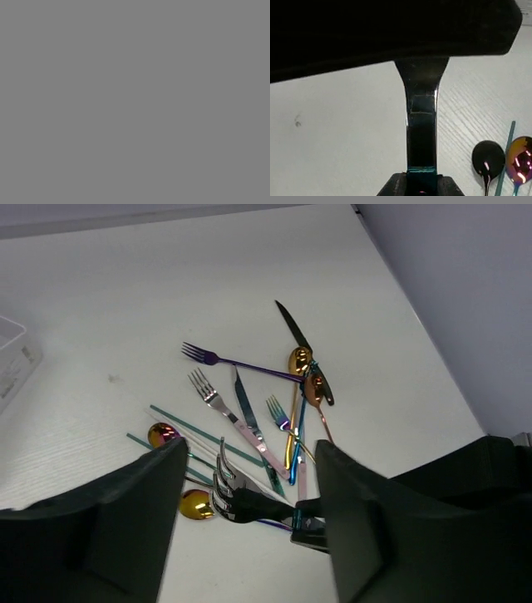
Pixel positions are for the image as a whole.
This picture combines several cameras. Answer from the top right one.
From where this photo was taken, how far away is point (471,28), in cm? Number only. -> 8.7
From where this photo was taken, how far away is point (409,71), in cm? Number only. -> 13.1
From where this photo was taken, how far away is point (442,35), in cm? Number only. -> 8.6
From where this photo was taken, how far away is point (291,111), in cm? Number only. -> 49.9
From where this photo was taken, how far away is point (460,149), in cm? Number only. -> 43.4
